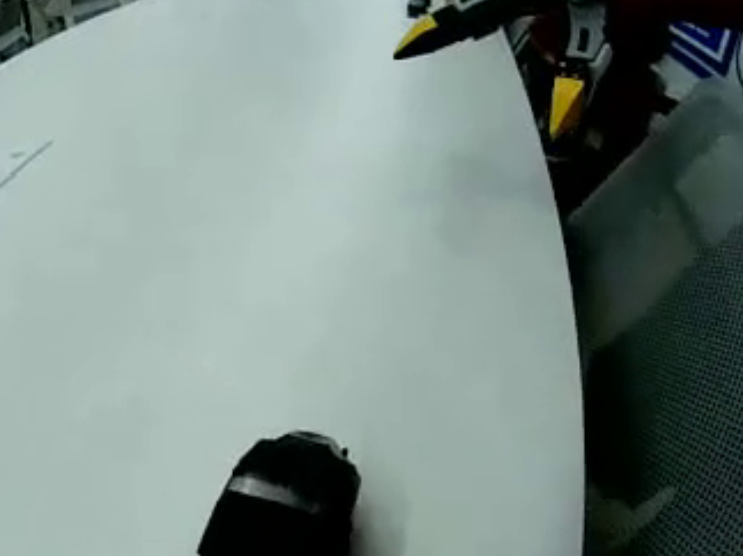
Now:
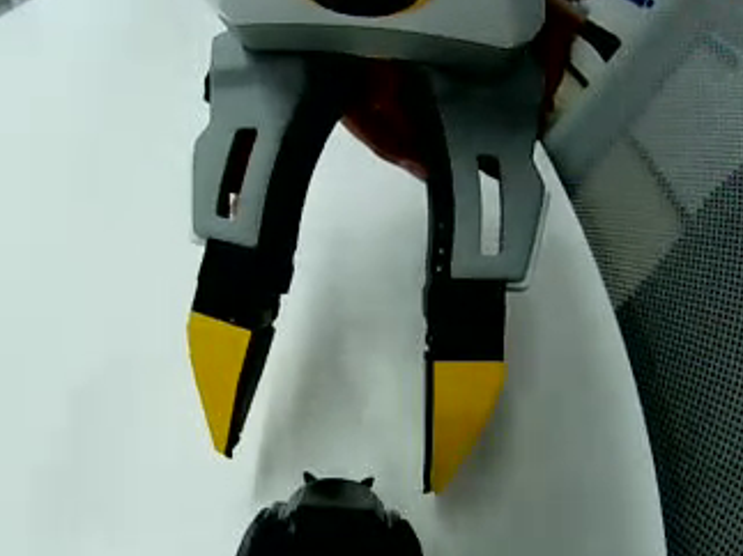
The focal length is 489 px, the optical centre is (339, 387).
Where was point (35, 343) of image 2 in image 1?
[123, 315]
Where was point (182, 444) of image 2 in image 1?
[225, 407]
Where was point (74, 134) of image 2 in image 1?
[172, 148]
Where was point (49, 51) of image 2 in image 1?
[154, 58]
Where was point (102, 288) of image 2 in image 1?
[182, 283]
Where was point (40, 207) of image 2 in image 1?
[137, 207]
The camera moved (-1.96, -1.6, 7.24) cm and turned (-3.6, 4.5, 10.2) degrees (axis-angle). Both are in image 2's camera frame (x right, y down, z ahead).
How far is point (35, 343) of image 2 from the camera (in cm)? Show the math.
Match in image 1: (123, 315)
Lens distortion: too large to triangulate
Depth ≈ 22.4 cm
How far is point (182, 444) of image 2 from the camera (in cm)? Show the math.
Match in image 1: (225, 407)
Lens distortion: small
With the camera's turn undone = (225, 407) rotated by (3.6, -4.5, -10.2) degrees = (187, 400)
Parallax in y = 400 − 444 = -44 px
Pixels from centre = 400 − 387 = 13 px
Depth = (focal length × move down − pixels from centre × move ahead) / parallax = (489 × (-1.6) − 13 × 7.24) / (-44) = (-782.4 − 94.12) / (-44) = -876.52 / (-44) = 19.9 cm
